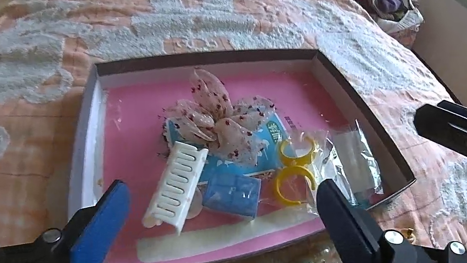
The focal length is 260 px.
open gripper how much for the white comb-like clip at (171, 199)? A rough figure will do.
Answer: about 26 millimeters
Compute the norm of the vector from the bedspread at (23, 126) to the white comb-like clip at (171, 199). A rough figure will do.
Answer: about 213 millimeters
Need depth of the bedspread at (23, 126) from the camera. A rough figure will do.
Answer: about 237 millimeters
